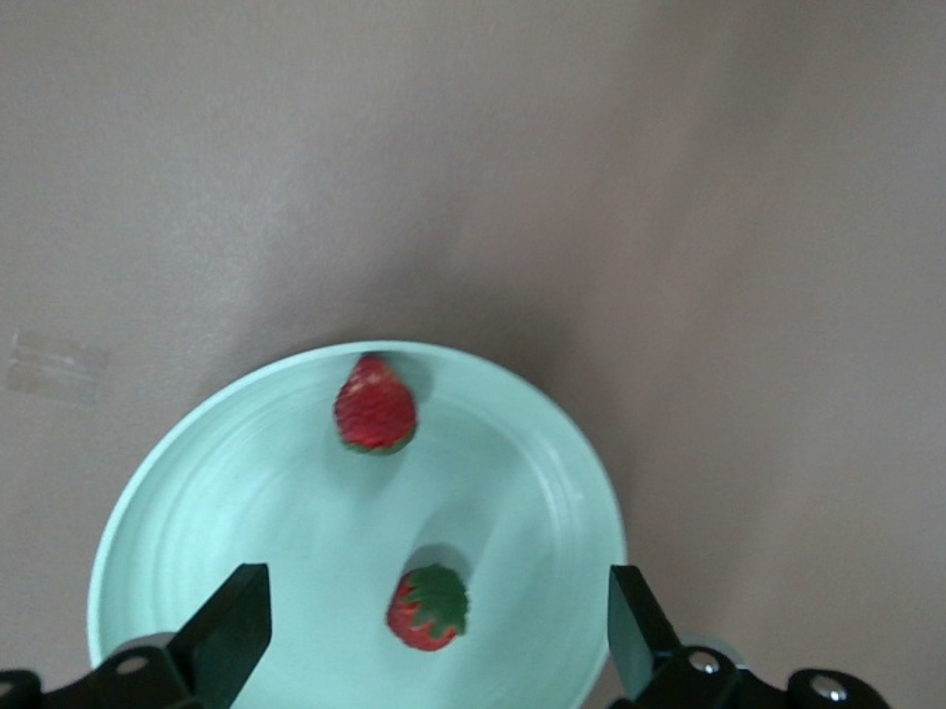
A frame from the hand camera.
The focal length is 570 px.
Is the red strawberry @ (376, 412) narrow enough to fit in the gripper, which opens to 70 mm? yes
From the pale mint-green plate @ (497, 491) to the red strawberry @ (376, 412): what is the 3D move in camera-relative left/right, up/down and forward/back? 44 mm left; 36 mm up; 39 mm back
